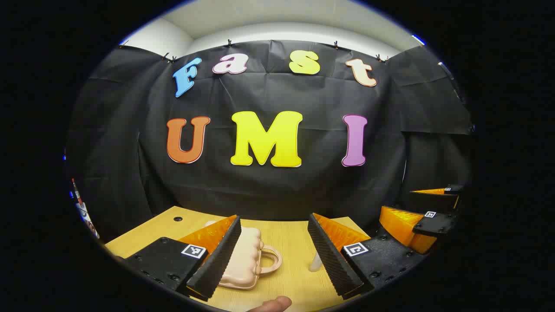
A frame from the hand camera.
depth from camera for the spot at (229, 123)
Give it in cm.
The camera is 63.1 centimeters from the spot at (229, 123).
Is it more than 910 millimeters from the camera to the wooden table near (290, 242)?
No
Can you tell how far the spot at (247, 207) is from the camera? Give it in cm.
Somewhere near 64.6 centimeters.
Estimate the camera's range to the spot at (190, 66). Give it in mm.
About 599 millimeters.
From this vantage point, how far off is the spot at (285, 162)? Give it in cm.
About 62.5 centimeters from the camera.
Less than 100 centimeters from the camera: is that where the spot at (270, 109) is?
Yes
